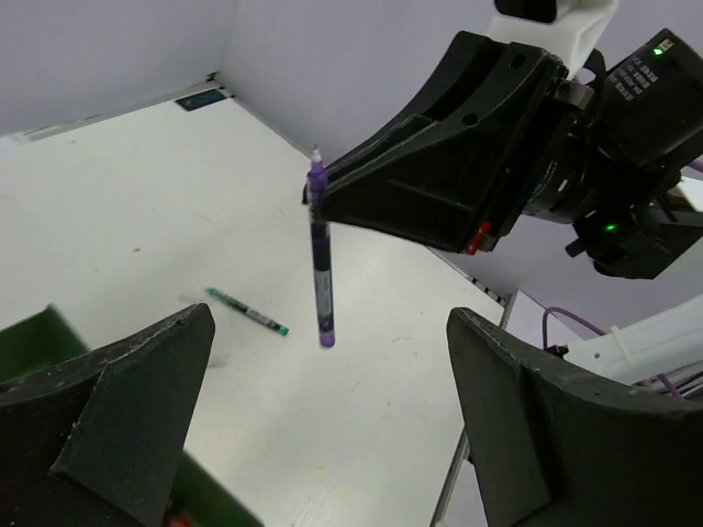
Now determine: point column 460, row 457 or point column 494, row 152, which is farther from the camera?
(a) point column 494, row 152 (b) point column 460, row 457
(b)
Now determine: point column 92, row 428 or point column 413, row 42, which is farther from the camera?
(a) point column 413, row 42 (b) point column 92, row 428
(a)
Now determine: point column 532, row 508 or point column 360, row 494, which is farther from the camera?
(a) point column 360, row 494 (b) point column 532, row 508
(a)
